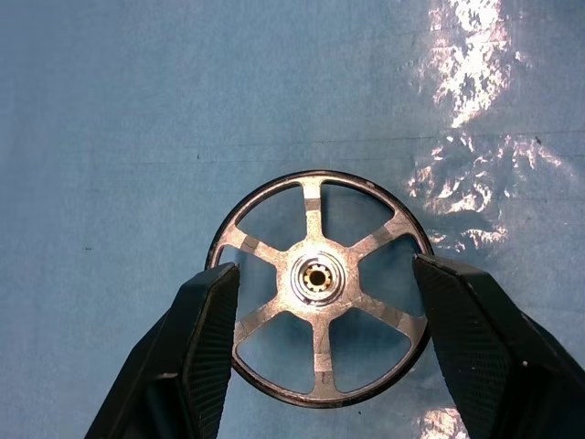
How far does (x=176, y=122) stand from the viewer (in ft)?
0.581

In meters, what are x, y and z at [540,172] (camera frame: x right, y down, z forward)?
(0.087, -0.018, 0.125)

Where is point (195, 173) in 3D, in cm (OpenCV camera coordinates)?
(-4.7, -2.4, 17.2)

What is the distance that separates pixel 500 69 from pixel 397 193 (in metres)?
0.059

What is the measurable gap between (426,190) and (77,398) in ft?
0.665

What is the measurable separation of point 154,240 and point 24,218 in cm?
9.6

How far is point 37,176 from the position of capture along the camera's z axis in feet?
0.677

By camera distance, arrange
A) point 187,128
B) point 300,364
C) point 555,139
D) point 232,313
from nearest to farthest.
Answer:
point 232,313 < point 555,139 < point 300,364 < point 187,128

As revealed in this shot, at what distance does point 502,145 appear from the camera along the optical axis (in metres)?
0.130

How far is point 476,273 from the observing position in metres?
0.083

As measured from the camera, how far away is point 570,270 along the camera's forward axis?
12.0 centimetres

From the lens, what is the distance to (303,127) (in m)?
0.155

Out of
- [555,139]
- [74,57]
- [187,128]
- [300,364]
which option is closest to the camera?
[555,139]

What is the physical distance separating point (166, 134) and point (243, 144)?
4.4cm

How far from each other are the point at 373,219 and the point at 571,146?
7.2 cm

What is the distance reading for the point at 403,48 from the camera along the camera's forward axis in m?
0.144

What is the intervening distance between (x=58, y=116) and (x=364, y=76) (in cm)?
17.5

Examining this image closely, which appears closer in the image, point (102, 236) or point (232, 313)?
point (232, 313)

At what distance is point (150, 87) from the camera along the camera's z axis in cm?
18.4

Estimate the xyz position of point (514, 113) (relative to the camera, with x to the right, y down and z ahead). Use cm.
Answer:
(8.0, -4.0, 12.9)

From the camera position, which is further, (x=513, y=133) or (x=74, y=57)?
(x=74, y=57)

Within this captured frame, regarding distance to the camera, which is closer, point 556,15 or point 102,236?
point 556,15

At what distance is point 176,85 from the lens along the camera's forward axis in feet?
0.586
